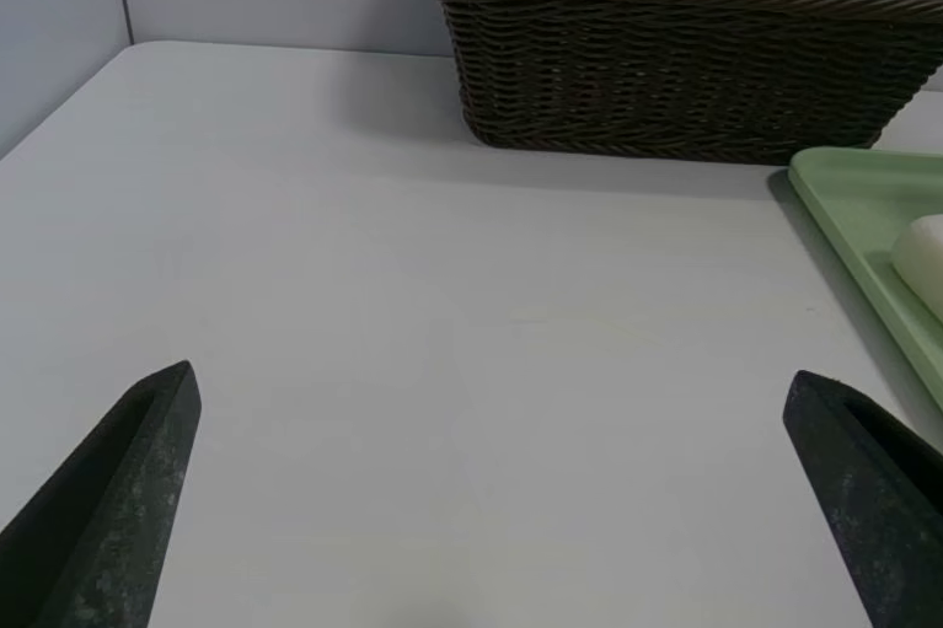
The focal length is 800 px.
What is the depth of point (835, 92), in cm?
41.4
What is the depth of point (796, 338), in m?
0.324
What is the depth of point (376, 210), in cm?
39.4
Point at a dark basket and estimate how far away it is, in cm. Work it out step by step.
Position in the image: (651, 60)
Opposite edges: (457, 63), (941, 63)
Apparent span = 941 − 457 = 484 px
Physical span ≈ 24.7 cm
Depth = focal length × physical span / apparent span = 800 × 24.7 / 484 = 40.8 cm
